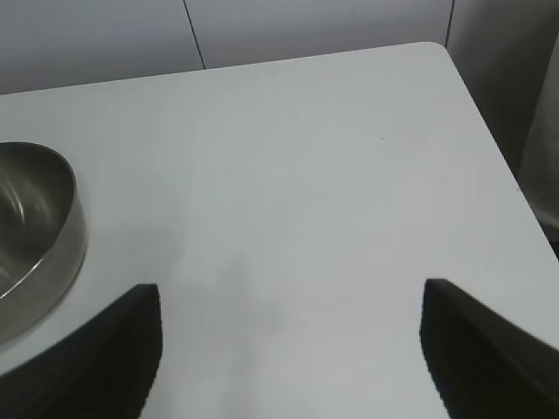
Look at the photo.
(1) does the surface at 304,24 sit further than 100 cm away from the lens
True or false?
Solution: False
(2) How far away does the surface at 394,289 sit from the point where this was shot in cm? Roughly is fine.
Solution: 37 cm
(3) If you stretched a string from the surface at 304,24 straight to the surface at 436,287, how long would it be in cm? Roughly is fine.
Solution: 61 cm
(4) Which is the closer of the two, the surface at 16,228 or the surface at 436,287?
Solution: The surface at 436,287
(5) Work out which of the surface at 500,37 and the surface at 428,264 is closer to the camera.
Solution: The surface at 428,264
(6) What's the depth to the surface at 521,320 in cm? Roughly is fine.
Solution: 34 cm
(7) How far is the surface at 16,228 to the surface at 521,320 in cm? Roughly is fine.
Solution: 48 cm
